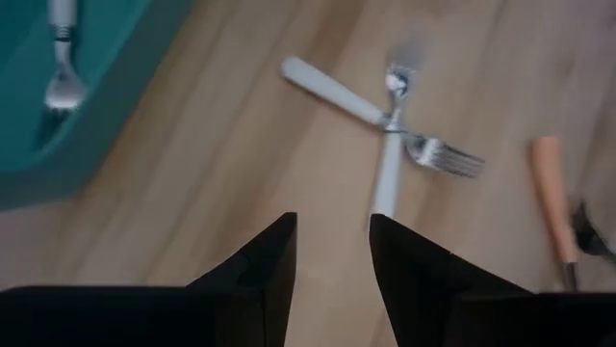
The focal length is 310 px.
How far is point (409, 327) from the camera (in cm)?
7.6
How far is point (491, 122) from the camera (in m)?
0.27
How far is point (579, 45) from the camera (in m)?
0.30
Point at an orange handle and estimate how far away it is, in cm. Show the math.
Position in the image: (546, 150)
Edge pixels: (544, 136), (561, 260)
Span in the image = √((561 − 544)² + (260 − 136)²) = 125 px
Physical span ≈ 10.9 cm
Depth = focal length × physical span ÷ span in the image = 310 × 10.9 ÷ 125 = 27.0 cm
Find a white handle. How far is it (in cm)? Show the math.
Position in the image: (300, 72)
Edge pixels: (283, 63), (382, 118)
Span in the image = √((382 − 283)² + (118 − 63)²) = 113 px
Physical span ≈ 8.5 cm
Depth = focal length × physical span ÷ span in the image = 310 × 8.5 ÷ 113 = 23.3 cm
